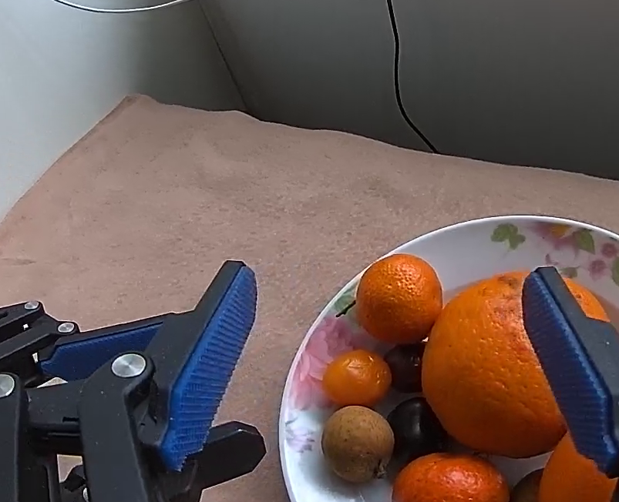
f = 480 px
**Question:** From the spot at (x=351, y=95), how far is the spot at (x=322, y=63), in meters? A rough figure will do. Format: JSON
**Answer:** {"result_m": 0.05}

**Question:** Which is nearer to us in this shot, the spot at (x=389, y=225) or the spot at (x=159, y=5)? Format: JSON
**Answer:** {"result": "spot at (x=389, y=225)"}

**Question:** What is the depth value of the spot at (x=64, y=192), in meters? A rough figure will do. Format: JSON
**Answer:** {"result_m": 0.41}

**Question:** Which is farther from the spot the photo was taken from, the spot at (x=351, y=95) or the spot at (x=37, y=213)? Format: JSON
**Answer:** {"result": "spot at (x=351, y=95)"}

